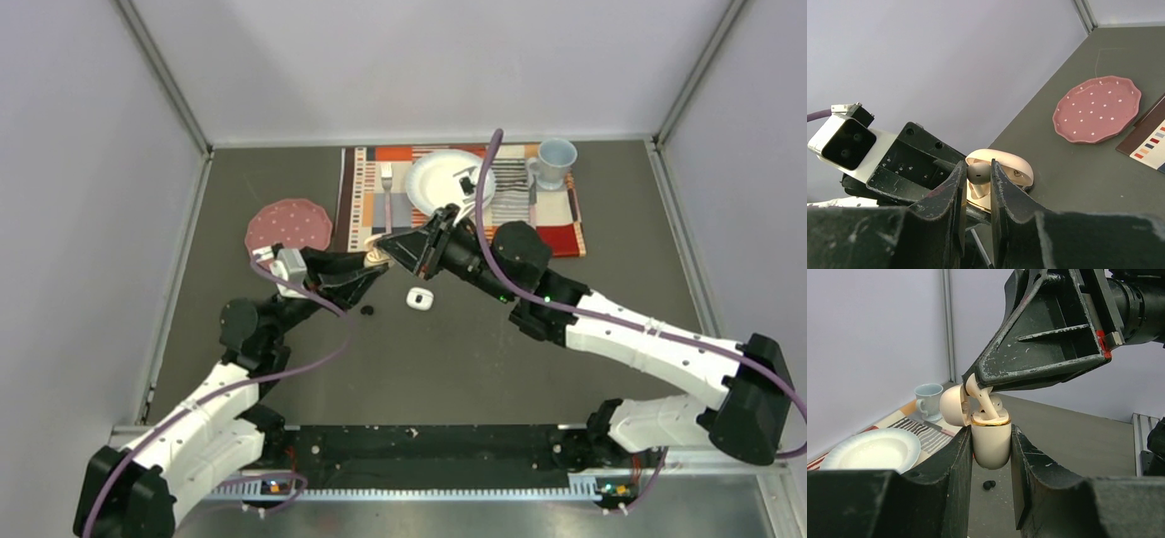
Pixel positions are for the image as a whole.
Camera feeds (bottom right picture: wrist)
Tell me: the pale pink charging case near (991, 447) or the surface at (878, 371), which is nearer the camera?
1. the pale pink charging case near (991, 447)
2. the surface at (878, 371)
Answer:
1
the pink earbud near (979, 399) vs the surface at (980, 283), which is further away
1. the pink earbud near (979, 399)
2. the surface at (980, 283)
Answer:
2
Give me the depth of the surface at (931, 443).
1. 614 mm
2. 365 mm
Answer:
1
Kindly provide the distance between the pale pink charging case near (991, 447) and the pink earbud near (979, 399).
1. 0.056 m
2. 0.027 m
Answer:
2
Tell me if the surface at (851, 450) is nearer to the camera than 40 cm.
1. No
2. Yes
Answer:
1
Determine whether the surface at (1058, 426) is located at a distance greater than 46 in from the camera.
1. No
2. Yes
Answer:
1
